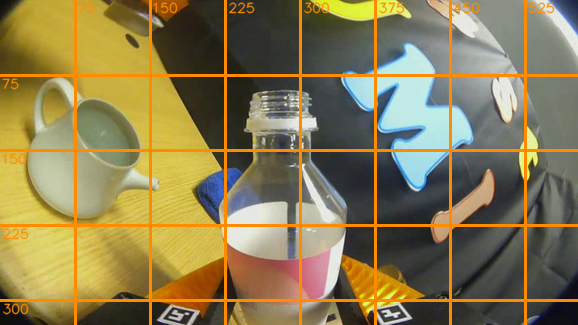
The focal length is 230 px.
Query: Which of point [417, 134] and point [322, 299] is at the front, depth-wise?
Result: point [322, 299]
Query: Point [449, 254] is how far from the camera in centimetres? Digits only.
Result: 48.4
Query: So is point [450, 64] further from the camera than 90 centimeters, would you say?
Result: no
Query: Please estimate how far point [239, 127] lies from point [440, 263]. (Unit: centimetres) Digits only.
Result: 71.9
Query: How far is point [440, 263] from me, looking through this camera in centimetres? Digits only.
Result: 48.6
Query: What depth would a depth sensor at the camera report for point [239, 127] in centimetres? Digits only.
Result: 44.7
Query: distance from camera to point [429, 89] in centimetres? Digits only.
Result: 43.2
